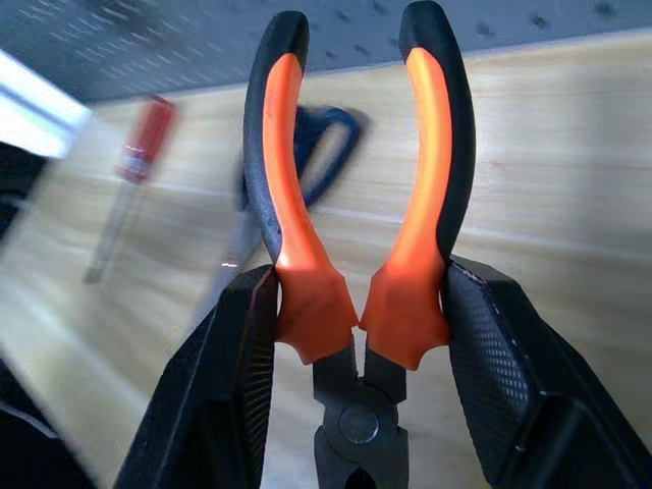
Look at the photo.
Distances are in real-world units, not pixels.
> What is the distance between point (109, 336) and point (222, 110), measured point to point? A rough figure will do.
8 in.
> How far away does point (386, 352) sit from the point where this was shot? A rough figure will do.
3 in.
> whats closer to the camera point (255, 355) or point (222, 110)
Point (255, 355).
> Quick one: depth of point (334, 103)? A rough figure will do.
10 in.
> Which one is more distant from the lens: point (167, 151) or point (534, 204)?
Point (167, 151).
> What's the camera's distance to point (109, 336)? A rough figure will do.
12 in.
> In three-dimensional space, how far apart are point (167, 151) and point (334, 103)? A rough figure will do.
7 in.
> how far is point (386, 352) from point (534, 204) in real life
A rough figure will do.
4 in.
